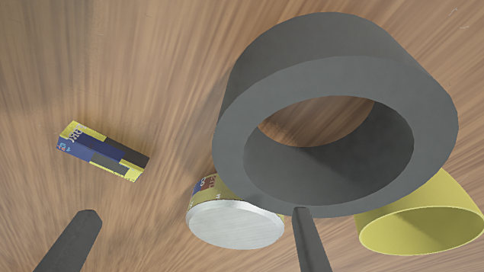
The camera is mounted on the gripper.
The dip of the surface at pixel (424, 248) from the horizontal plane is 90 degrees.
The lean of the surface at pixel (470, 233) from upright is 0 degrees.
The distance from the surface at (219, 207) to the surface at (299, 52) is 0.127 m.
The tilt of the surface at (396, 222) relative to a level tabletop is 82 degrees.
